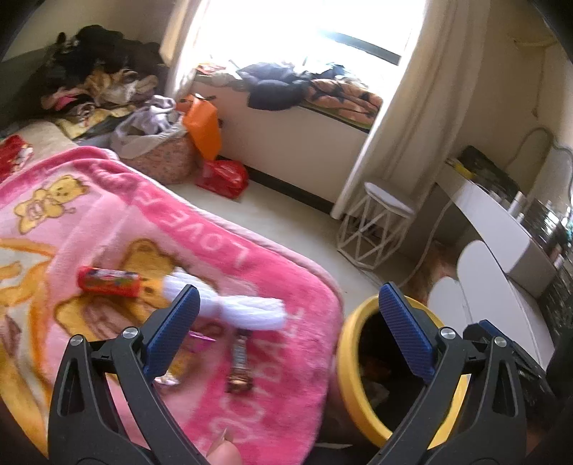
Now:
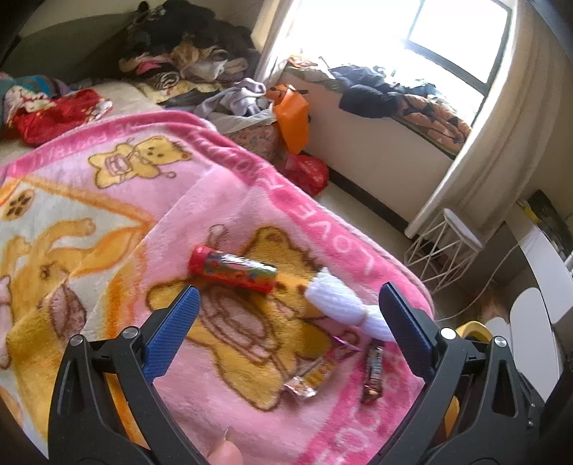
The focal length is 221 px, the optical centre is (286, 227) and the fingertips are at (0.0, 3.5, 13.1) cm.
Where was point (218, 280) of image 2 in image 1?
[96, 292]
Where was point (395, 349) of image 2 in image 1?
[272, 337]
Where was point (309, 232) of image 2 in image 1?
[177, 237]
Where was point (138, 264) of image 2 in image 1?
[45, 288]
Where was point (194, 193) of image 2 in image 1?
[84, 223]
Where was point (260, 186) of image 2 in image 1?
[136, 205]
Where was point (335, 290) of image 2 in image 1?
[181, 287]
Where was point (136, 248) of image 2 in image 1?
[44, 277]
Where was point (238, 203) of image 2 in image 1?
[117, 224]
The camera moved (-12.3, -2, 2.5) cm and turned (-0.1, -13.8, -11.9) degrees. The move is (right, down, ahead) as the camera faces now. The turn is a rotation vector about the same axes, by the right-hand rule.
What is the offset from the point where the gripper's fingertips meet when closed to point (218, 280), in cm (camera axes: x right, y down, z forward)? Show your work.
In image 1: (96, 292)
Lens distortion: too large to triangulate
Estimated depth: about 22.3 cm
Right of the camera: about -7.2 cm
Down from the camera: about 5.7 cm
From the fingertips = (right, down, depth) - fingertips = (-7.2, 5.7, 22.3) - (0.0, 3.5, 13.1) = (-7.2, 2.2, 9.2) cm
Would closing now pinch that exact spot? no
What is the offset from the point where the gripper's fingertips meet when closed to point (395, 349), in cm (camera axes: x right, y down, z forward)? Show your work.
In image 1: (272, 337)
Lens distortion: too large to triangulate
Estimated depth: about 22.2 cm
Right of the camera: about 13.7 cm
Down from the camera: about 15.4 cm
From the fingertips = (right, down, depth) - fingertips = (13.7, 15.4, 22.2) - (0.0, 3.5, 13.1) = (13.7, 11.9, 9.1) cm
Would closing now pinch that exact spot? no
